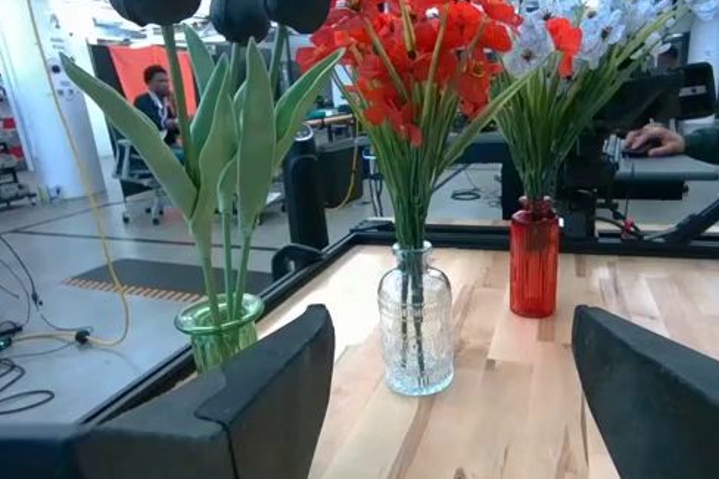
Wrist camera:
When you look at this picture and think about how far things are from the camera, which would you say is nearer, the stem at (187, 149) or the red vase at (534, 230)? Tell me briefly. The stem is nearer the lens.
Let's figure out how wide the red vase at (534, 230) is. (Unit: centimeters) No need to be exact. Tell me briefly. The red vase at (534, 230): about 5 centimeters.
